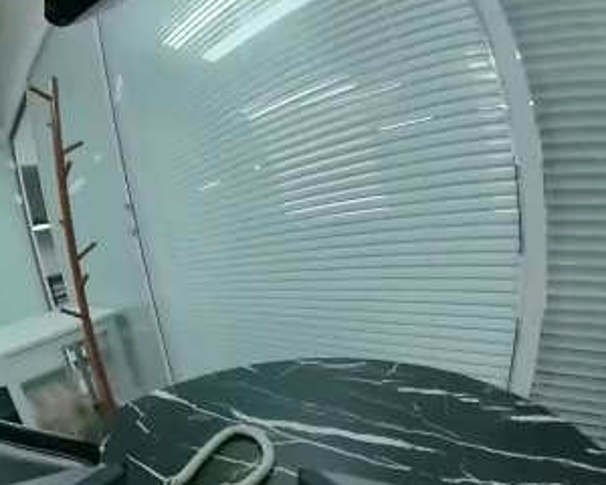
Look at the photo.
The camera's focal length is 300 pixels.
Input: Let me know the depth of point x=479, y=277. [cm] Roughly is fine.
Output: The camera is 53 centimeters from point x=479, y=277.
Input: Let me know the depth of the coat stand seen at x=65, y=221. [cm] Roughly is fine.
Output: The camera is 89 centimeters from the coat stand seen at x=65, y=221.
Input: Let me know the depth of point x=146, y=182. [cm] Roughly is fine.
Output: The camera is 98 centimeters from point x=146, y=182.
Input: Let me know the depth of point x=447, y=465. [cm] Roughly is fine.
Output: The camera is 29 centimeters from point x=447, y=465.
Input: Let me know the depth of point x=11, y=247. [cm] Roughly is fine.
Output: The camera is 194 centimeters from point x=11, y=247.
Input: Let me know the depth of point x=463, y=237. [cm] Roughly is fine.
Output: The camera is 54 centimeters from point x=463, y=237.
